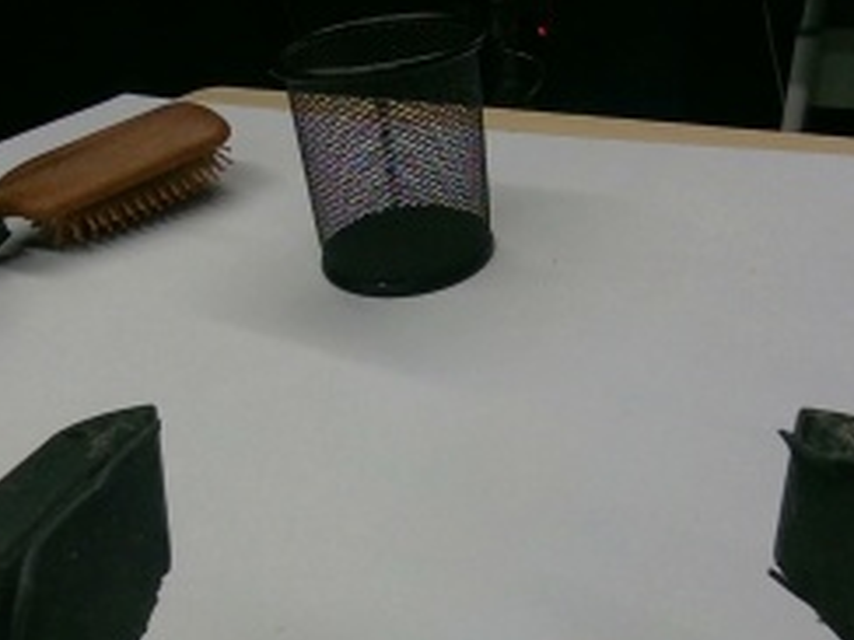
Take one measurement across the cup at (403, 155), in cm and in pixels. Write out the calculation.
Real span ≈ 7.6 cm
Edge pixels: (303, 160), (485, 151)
Span in pixels = √((485 − 303)² + (160 − 151)²) = 182 px
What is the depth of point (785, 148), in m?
0.44
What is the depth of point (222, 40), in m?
1.52
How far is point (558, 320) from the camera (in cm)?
30.5
